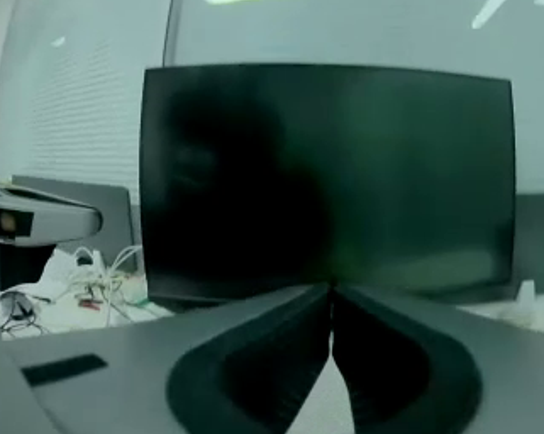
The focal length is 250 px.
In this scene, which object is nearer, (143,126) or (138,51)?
(143,126)

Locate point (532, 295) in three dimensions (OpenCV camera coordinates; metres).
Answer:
(0.551, 0.216, 0.394)

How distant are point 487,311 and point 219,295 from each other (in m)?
0.527

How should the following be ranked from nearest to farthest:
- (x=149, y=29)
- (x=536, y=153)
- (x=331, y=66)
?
1. (x=331, y=66)
2. (x=536, y=153)
3. (x=149, y=29)

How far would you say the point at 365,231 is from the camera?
0.361 meters

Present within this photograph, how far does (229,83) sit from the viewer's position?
0.343m

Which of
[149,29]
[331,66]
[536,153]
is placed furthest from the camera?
[149,29]

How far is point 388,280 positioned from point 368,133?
0.743 feet

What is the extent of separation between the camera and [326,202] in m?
0.360

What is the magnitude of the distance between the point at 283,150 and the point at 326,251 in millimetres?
159

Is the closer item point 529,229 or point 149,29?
point 529,229

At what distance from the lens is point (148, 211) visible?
15.61 inches

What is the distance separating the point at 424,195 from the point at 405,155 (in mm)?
69

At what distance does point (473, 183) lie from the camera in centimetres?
32.5

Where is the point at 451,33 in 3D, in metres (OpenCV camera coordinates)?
(0.380, -0.388, 0.369)

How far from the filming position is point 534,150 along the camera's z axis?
0.368 m

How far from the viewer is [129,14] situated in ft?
2.022

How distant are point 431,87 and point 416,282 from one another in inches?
12.18

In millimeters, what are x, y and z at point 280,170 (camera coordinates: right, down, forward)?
(11, -65, 359)

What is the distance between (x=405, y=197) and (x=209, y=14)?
0.645 meters

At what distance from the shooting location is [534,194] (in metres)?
0.356

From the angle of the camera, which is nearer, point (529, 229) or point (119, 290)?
point (529, 229)

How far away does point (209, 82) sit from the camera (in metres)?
0.346
